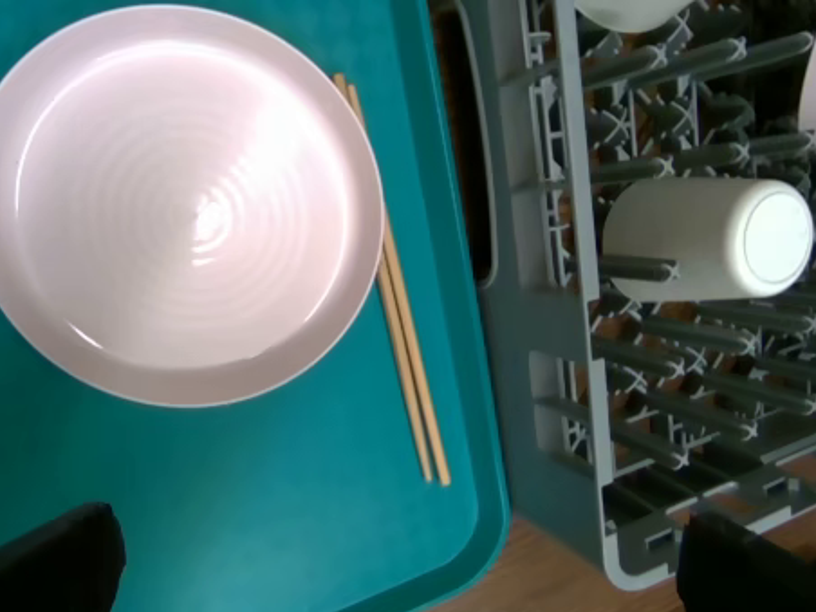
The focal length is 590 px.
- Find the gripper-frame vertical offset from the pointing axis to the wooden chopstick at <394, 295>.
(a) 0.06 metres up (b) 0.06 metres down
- b
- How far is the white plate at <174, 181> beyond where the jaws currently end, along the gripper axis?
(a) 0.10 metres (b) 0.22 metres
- b
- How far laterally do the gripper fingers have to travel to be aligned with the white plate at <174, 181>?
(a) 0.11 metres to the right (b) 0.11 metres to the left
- b
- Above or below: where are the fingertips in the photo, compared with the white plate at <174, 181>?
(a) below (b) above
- a
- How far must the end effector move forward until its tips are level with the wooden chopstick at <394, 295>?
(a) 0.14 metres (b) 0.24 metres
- b
